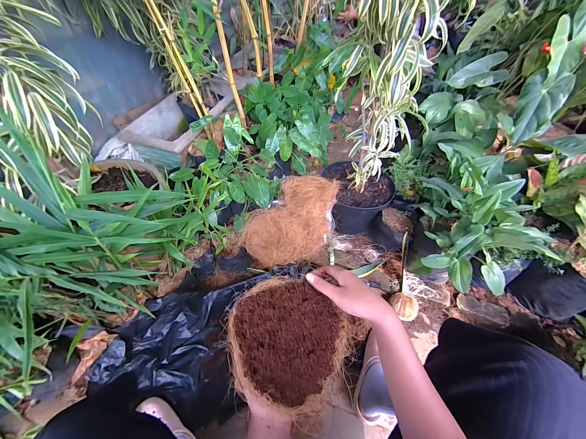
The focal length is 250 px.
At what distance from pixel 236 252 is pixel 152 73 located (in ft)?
3.410

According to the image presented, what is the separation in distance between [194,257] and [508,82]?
5.308 feet

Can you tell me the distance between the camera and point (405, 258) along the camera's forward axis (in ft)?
2.899

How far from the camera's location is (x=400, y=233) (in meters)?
0.876

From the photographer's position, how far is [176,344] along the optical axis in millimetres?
763

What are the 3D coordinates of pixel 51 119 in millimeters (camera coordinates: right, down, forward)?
(-461, -191, 473)

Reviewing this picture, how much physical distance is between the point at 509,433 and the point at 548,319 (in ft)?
2.540

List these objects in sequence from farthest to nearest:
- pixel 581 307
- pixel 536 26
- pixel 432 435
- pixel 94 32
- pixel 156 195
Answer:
pixel 536 26 → pixel 94 32 → pixel 581 307 → pixel 156 195 → pixel 432 435

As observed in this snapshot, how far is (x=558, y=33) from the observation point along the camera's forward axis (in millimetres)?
844

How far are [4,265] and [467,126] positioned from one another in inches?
55.16

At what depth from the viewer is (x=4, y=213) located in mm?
453

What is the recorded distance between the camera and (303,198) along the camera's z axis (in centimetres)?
78.6

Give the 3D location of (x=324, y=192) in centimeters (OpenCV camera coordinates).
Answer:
(10.0, -8.5, 79.4)

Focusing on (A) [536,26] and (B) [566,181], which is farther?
(A) [536,26]

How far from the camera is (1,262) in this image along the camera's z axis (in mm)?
402

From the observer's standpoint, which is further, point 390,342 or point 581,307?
point 581,307

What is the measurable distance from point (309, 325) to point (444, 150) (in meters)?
0.805

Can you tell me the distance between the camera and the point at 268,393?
0.333 metres

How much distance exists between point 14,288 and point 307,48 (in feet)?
4.206

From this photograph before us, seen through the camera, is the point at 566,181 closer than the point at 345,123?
Yes

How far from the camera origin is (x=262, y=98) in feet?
3.260

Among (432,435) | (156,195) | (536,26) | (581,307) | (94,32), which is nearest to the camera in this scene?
(432,435)

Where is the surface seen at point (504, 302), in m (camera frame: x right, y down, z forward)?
(0.721, 0.285, 0.844)
